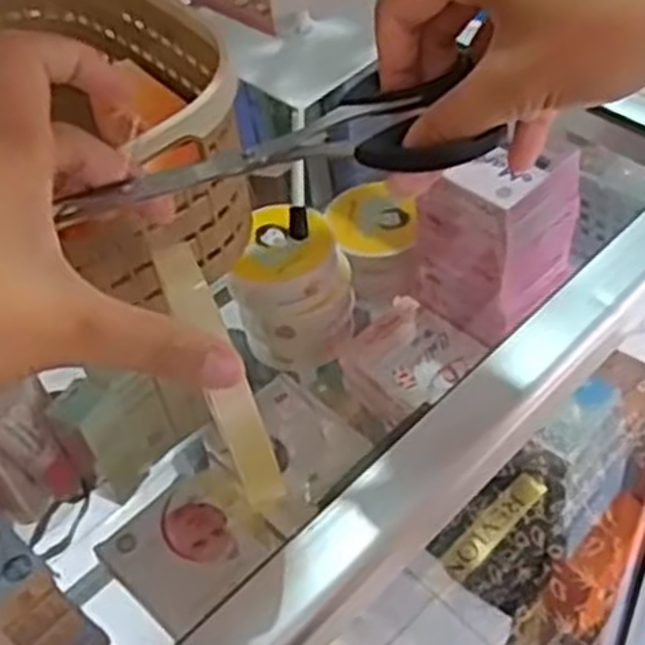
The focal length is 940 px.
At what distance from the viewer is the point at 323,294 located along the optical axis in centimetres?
65.2

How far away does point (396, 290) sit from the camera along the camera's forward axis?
0.69 m

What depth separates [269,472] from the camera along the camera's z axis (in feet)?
1.05

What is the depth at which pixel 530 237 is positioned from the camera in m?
0.57

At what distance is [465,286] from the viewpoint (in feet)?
2.00

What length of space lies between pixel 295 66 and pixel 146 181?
7.65 inches

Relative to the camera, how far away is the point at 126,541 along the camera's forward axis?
1.950 ft

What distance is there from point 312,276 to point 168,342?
363mm

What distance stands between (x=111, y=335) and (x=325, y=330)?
392 mm

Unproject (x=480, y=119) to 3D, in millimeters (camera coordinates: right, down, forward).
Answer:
(50, -65, 291)

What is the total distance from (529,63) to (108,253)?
19.4cm

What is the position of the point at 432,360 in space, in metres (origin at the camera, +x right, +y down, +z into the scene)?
(0.075, 0.025, 0.630)

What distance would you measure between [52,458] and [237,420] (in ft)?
1.13

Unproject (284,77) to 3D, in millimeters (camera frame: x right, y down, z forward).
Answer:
(-19, -131, 497)

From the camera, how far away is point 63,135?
0.32 metres

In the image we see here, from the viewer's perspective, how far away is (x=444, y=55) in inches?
13.00

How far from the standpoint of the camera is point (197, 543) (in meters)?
0.58
